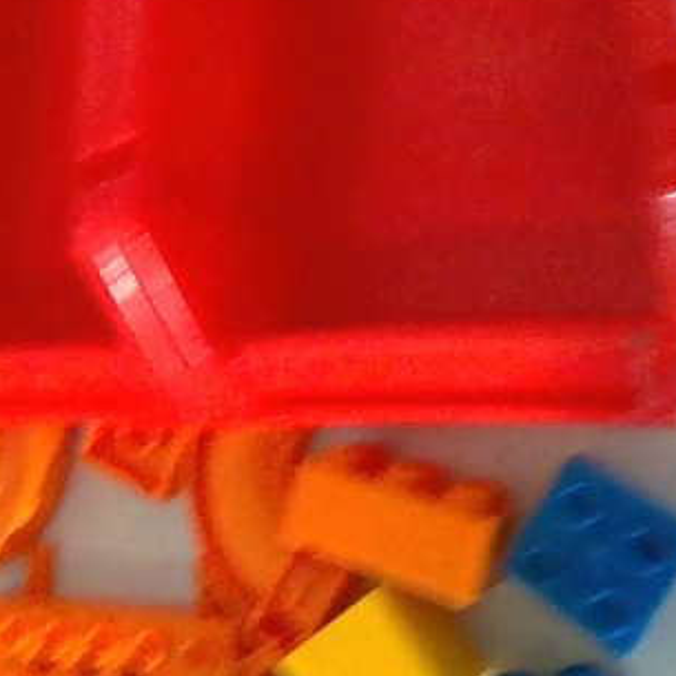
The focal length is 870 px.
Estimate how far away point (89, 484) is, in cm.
27.6
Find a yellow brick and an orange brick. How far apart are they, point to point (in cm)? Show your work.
Yellow brick: pixel (386, 661), depth ~ 19.6 cm
Orange brick: pixel (391, 521), depth ~ 20.1 cm
Gap in the image plane ~ 3.0 cm
Depth gap = 20.1 - 19.6 = 0.5 cm
Straight-line distance = sqrt(gap in the image plane**2 + depth gap**2) = sqrt(3.0**2 + 0.5**2) = 3.0 cm
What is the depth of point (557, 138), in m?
0.228
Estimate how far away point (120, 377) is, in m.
0.232
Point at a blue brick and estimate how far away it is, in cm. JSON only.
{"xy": [606, 544], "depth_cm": 19.0}
